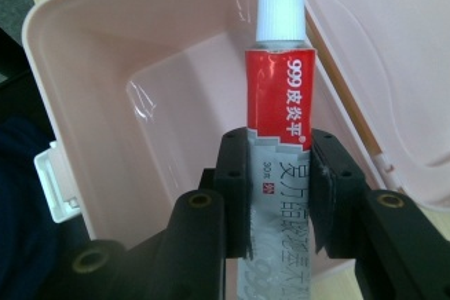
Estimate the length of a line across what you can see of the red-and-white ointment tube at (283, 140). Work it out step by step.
Real size ≈ 1.9 cm
Edge pixels: (248, 139), (310, 142)
Size in the image = √((310 - 248)² + (142 - 139)²) = 62 px
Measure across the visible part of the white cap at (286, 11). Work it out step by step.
Real size ≈ 1.3 cm
Edge pixels: (258, 11), (303, 11)
Size in the image = 303 - 258 = 45 px
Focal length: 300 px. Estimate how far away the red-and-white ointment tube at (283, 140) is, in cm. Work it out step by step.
Depth = focal length × real size / size in the image = 300 × 1.9 / 62 = 9.2 cm
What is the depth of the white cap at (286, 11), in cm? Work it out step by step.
Depth = focal length × real size / size in the image = 300 × 1.3 / 45 = 8.7 cm
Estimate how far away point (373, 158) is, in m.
0.16
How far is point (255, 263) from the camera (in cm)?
9.4
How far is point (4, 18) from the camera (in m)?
1.04
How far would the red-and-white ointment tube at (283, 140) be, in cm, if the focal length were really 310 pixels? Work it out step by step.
Depth = focal length × real size / size in the image = 310 × 1.9 / 62 = 9.5 cm
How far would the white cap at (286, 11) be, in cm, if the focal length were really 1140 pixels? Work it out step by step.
Depth = focal length × real size / size in the image = 1140 × 1.3 / 45 = 32.9 cm
